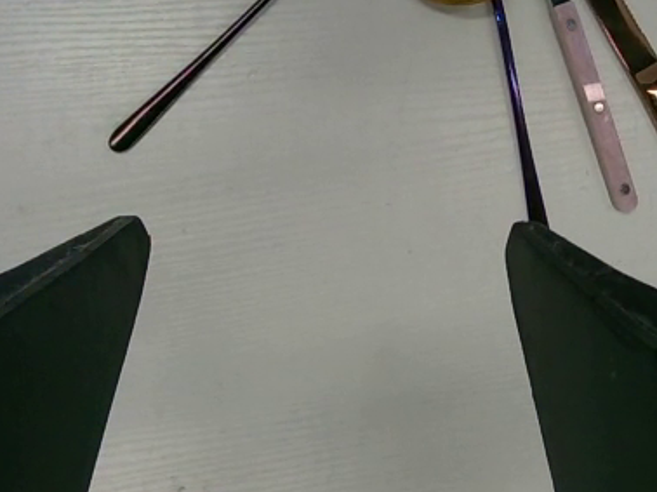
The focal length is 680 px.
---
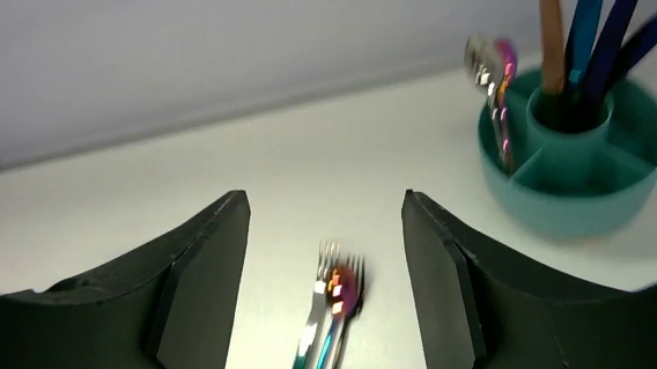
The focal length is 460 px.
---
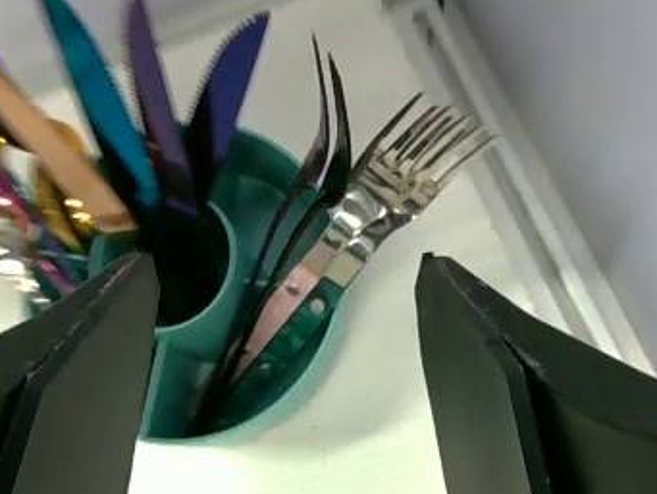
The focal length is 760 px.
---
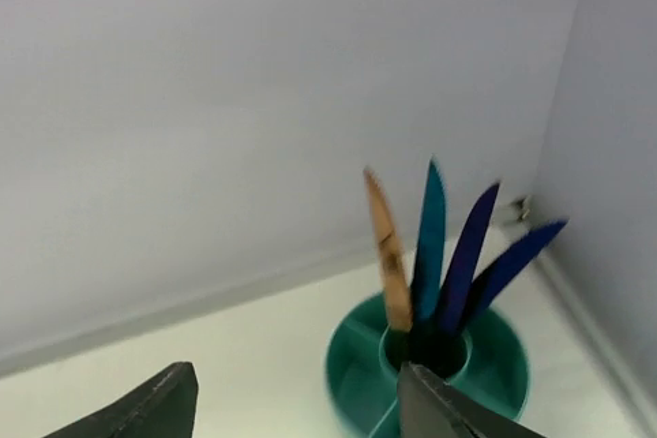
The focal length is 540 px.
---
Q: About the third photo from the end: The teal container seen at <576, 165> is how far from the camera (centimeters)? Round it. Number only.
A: 37
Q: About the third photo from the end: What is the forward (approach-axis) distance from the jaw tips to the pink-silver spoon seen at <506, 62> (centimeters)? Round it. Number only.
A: 24
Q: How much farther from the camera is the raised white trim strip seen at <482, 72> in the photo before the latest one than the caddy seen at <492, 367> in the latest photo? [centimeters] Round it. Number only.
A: 7
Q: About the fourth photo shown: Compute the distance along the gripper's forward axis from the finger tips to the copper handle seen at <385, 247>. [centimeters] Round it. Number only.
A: 17
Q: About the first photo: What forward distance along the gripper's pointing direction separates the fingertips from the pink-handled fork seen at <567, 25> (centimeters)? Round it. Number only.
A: 20
